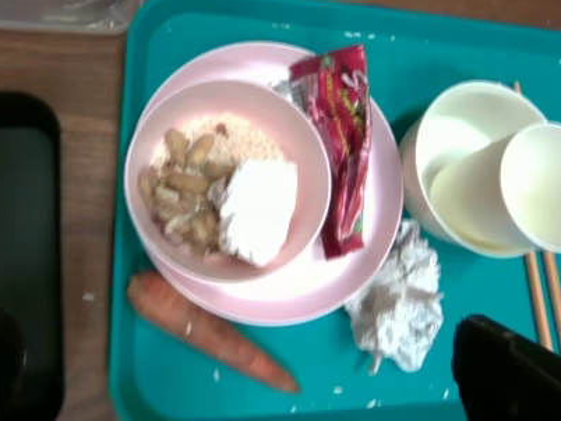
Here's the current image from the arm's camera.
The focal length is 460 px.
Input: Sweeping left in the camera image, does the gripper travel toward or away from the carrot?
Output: Toward
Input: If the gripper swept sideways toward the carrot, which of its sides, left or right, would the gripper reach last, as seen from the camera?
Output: Left
